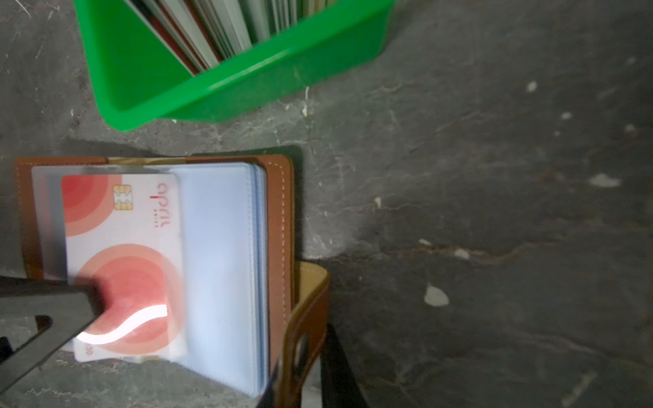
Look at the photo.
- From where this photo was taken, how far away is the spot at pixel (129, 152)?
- approximately 12.7 cm
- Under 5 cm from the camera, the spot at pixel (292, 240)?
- no
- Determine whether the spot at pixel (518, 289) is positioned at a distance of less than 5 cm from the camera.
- no
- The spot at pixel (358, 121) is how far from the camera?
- approximately 8.5 cm
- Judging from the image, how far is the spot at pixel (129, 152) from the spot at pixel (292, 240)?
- approximately 10.8 cm
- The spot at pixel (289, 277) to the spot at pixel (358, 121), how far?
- approximately 6.2 cm
